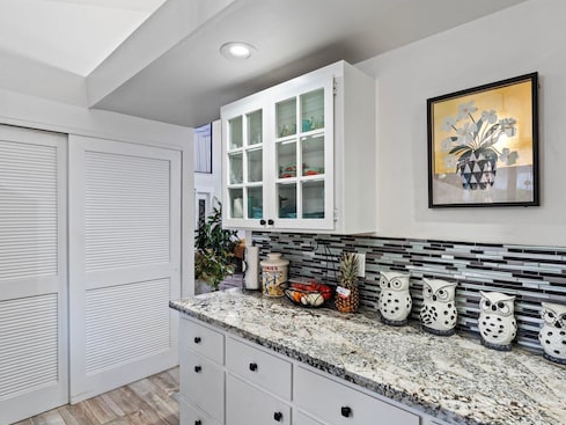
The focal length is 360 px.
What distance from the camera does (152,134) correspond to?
298 centimetres

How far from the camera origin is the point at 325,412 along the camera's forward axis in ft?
4.20

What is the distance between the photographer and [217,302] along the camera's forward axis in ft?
6.58

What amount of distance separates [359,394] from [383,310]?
0.55 meters

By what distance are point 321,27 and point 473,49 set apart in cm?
66

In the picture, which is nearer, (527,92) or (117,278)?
(527,92)

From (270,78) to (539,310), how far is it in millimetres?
1721

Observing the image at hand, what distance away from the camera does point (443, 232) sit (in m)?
1.62

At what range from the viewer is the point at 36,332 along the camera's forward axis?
7.92 feet

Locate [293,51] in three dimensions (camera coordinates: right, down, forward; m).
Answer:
(0.05, -0.79, 1.75)

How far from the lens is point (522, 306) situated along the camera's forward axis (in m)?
1.40

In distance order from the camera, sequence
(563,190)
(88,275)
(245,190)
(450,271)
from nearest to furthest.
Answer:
(563,190)
(450,271)
(245,190)
(88,275)

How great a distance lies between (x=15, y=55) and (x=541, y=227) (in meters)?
2.95

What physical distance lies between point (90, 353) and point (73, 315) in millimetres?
337

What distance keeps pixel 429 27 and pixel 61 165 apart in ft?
8.05

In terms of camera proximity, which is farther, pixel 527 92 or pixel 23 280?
pixel 23 280

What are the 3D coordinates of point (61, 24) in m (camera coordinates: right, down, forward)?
(-1.38, -1.17, 2.22)

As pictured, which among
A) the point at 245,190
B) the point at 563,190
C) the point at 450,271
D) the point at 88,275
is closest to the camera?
the point at 563,190

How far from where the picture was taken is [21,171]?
2.34m

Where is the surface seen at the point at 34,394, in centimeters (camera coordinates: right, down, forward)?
(-169, 124, 240)

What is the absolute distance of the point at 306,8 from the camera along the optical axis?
4.54 ft

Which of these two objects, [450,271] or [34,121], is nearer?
[450,271]

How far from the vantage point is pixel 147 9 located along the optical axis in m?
2.12
